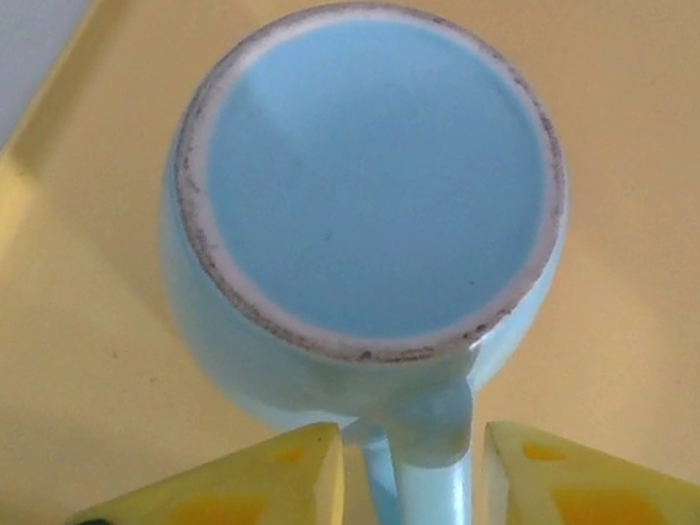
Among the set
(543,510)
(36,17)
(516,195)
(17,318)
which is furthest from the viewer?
(36,17)

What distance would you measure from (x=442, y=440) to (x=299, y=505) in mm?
23

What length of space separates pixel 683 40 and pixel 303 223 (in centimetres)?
21.1

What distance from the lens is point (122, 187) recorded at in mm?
190

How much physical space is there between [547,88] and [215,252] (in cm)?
17.0

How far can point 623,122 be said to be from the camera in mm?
211

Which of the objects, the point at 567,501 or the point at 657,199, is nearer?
the point at 567,501

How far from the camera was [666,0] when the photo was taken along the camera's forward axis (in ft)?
0.740

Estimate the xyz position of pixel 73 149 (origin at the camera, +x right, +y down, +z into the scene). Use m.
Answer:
(-0.084, -0.035, 0.192)

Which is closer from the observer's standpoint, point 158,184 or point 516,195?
point 516,195

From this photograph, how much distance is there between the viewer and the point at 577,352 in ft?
0.622

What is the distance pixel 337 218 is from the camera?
0.084 metres

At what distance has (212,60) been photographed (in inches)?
7.98

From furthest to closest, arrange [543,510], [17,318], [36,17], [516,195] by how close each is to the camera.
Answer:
[36,17]
[17,318]
[516,195]
[543,510]

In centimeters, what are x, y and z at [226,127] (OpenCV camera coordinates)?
(-1.7, -1.9, 8.5)

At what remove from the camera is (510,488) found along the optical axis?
7.1cm

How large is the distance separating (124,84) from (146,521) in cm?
16.4

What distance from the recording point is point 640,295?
196mm

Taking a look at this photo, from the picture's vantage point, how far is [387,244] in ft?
0.273

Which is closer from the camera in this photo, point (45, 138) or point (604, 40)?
point (45, 138)

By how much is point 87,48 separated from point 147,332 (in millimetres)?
92

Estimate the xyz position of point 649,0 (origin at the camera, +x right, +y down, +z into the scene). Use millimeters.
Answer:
(119, -104, 225)

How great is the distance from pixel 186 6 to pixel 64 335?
114mm
